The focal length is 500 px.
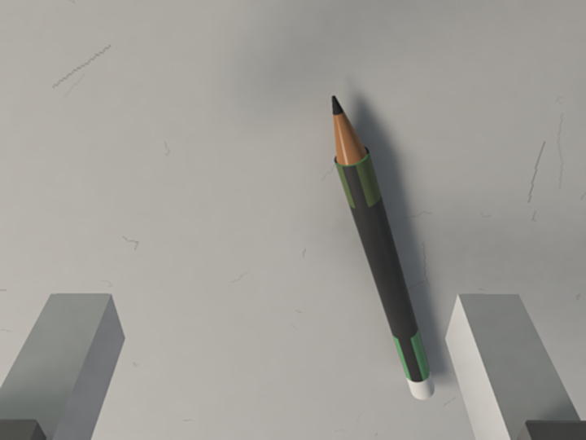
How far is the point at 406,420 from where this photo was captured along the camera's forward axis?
0.728ft

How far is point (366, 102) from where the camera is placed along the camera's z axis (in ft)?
0.416

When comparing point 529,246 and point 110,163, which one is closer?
point 110,163

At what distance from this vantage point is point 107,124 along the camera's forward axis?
0.129m

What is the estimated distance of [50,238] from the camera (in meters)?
0.153

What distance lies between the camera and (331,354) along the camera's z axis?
19.1 cm

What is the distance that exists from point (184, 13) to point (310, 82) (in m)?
0.033

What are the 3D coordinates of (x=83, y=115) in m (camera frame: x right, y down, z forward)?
(-0.054, -0.027, 0.127)

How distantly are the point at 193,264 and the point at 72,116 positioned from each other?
58 mm

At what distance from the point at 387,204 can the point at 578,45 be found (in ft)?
0.202

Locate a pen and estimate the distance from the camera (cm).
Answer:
(380, 250), 14.6 cm

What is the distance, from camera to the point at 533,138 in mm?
134

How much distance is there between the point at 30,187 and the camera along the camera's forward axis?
141 mm

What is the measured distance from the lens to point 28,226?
0.150 metres

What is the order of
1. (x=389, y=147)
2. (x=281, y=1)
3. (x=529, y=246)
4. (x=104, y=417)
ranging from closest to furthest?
(x=281, y=1) < (x=389, y=147) < (x=529, y=246) < (x=104, y=417)

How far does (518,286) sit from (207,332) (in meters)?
0.110

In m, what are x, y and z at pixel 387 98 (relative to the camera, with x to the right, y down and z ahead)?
(0.024, -0.031, 0.126)

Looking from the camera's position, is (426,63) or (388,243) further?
(388,243)
